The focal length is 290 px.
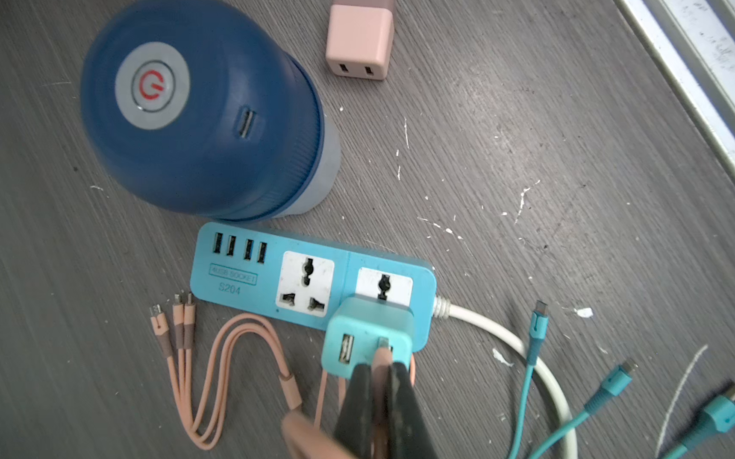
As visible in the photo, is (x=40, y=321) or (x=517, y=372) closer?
(x=517, y=372)

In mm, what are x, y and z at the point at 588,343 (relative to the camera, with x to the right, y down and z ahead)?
(142, 68, 182)

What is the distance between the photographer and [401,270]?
0.17m

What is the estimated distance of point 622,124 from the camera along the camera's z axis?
178mm

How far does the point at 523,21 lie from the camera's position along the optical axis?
0.613 ft

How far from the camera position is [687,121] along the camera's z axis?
0.17 meters

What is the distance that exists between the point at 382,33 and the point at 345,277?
0.471ft

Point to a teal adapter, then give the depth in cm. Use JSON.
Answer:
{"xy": [356, 331], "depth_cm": 12.6}

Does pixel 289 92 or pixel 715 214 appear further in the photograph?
pixel 715 214

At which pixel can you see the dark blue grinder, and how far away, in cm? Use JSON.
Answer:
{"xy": [223, 159], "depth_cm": 10.1}

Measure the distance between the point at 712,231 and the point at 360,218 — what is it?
0.725 feet

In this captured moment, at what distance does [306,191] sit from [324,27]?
0.426 ft

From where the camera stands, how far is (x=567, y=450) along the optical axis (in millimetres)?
178

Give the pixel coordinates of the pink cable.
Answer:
(177, 327)

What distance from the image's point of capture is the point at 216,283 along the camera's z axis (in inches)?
7.35

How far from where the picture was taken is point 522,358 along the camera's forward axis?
18.8cm

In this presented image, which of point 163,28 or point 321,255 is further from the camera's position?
point 321,255

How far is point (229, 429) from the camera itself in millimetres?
222

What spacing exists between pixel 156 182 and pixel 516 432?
0.23m

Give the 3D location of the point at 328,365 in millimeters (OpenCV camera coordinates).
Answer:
(-17, 55, 128)

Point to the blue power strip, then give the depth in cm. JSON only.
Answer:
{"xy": [241, 278], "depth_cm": 18.4}
